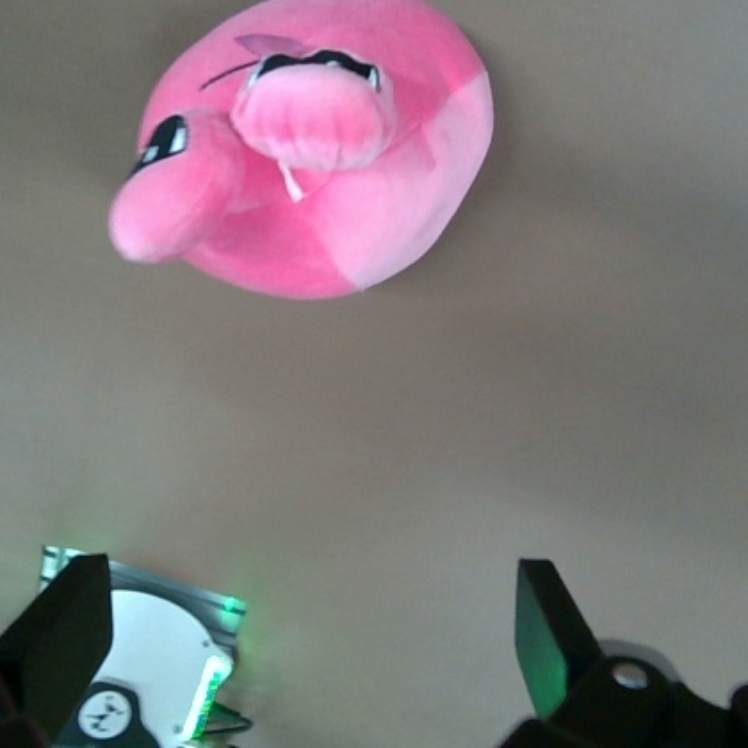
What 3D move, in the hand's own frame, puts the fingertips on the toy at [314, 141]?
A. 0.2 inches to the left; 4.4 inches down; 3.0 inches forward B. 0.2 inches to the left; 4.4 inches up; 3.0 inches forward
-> B.
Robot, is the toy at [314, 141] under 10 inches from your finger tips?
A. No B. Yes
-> B.
